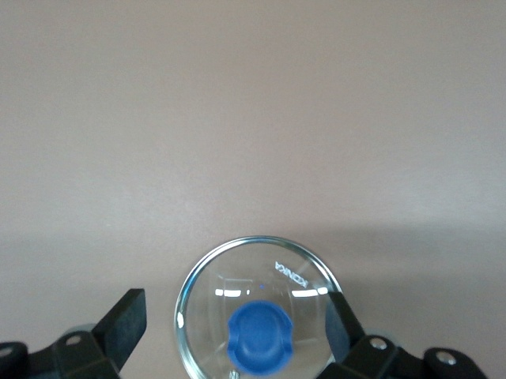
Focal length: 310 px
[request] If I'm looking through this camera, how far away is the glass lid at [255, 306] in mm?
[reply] The glass lid at [255, 306] sits about 261 mm away.
